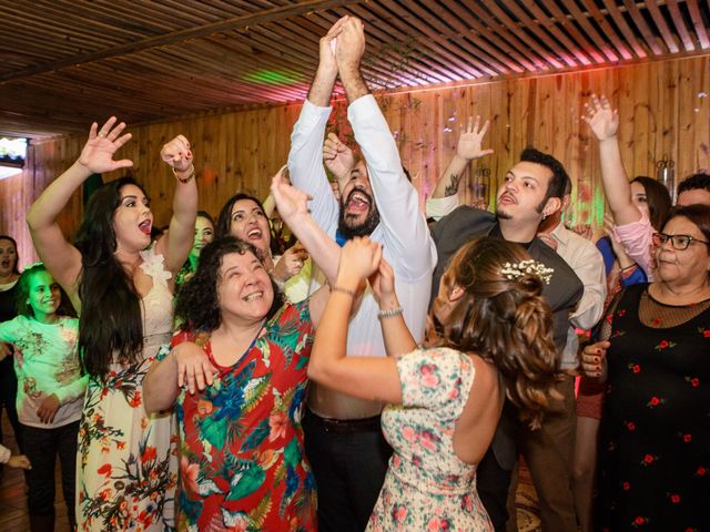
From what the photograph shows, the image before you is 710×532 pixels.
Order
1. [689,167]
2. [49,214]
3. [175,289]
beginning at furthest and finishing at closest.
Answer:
[689,167] → [175,289] → [49,214]

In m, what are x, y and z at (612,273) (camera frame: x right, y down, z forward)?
(1.49, 0.04, 3.56)

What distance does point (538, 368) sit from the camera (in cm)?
160

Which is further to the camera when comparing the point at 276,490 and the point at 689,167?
the point at 689,167

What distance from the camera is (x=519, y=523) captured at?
3.53 meters

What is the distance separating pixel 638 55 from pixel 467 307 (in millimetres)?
4552

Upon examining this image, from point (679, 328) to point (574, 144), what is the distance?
375 cm

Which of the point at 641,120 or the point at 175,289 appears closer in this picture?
the point at 175,289

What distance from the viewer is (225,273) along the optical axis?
1.97 m

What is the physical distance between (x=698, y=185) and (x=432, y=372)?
7.54ft

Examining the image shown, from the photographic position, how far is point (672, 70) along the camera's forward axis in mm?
5234

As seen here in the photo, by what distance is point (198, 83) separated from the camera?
251 inches

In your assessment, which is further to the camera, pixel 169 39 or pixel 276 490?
pixel 169 39

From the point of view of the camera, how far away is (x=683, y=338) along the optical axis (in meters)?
2.23

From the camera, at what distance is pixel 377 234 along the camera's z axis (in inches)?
88.4

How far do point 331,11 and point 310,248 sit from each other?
10.5 ft

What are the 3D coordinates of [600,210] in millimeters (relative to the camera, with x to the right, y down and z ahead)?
(2228, -508, 5574)

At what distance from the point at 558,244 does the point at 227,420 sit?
192cm

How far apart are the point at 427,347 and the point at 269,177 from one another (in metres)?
5.89

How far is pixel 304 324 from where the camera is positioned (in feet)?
6.23

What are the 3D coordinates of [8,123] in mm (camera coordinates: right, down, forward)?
(-4653, -1913, 8250)

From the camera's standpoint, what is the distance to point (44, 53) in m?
5.31

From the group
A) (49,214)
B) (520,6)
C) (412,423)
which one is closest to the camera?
(412,423)
